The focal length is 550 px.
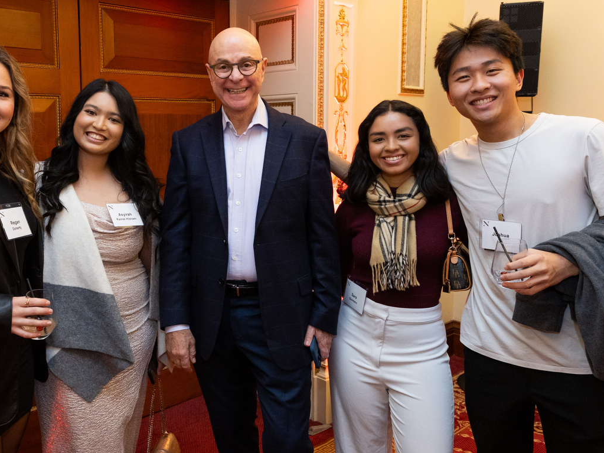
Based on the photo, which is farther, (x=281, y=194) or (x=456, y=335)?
(x=456, y=335)

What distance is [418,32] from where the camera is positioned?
12.2 ft

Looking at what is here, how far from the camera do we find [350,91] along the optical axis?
3.22 m

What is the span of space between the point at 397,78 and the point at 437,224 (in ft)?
6.62

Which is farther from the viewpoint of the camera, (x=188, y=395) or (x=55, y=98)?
(x=188, y=395)

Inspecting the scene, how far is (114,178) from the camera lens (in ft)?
6.23

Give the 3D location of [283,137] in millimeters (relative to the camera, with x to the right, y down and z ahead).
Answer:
(-66, -305, 1879)

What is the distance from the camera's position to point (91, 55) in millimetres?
2702

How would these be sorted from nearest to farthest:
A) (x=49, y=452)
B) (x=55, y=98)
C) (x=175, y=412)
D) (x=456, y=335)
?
(x=49, y=452)
(x=55, y=98)
(x=175, y=412)
(x=456, y=335)

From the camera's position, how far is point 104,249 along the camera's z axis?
5.71ft

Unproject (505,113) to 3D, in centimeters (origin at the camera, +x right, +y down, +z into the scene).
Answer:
(62, -35, 172)

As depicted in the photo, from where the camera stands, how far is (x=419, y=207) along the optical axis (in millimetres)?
1851

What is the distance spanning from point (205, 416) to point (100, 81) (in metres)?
2.10

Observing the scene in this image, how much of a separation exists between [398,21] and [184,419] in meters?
2.79

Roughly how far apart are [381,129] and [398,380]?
83 cm

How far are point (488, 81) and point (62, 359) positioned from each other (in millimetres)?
1577

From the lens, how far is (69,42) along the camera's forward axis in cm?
262

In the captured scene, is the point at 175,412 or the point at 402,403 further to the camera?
the point at 175,412

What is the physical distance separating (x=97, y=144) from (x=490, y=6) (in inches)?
124

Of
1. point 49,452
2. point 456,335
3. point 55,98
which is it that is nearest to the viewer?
point 49,452

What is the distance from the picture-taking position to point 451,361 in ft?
13.3

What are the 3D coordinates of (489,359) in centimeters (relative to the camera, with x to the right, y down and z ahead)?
(58, 42, 178)

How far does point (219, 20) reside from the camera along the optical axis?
128 inches
